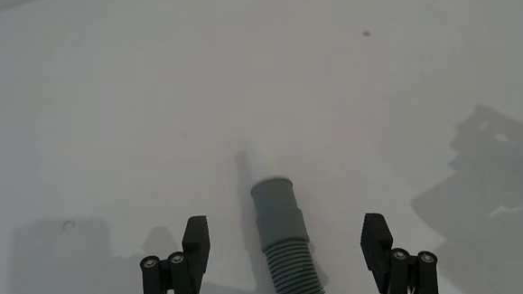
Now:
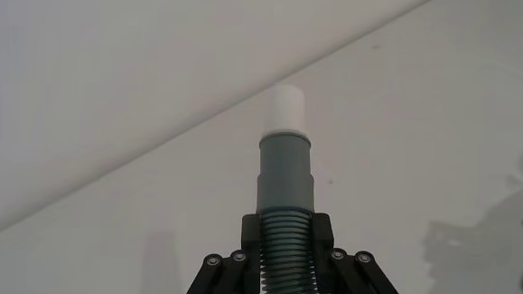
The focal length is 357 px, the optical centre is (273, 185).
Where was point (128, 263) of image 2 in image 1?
[110, 70]
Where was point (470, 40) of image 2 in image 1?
out of view
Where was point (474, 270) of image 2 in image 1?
[515, 175]
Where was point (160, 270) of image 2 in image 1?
[141, 84]
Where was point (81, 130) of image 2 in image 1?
out of view
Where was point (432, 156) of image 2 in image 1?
[519, 32]
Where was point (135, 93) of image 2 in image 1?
out of view
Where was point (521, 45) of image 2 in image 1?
out of view
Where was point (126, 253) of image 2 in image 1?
[111, 60]
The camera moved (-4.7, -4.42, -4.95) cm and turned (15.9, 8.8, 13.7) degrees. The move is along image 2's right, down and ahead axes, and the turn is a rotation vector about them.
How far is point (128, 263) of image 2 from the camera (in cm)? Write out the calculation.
In image 1: (110, 70)
Lens distortion: small
With the camera's turn undone = (110, 70) rotated by (-15.9, -8.8, -13.7) degrees = (33, 217)
Disparity in x = 33 - 128 = -95 px
Pixels from centre = 33 - 273 = -240 px
Depth = (focal length * move right - pixels from centre * move ahead) / disparity = (357 * (-4.7) - (-240) * (-4.95)) / (-95) = (-1677.9 - 1188) / (-95) = -2865.9 / (-95) = 30.2 cm
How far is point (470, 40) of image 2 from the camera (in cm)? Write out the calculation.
In image 1: out of view, so can't triangulate
Estimated depth: about 54.5 cm
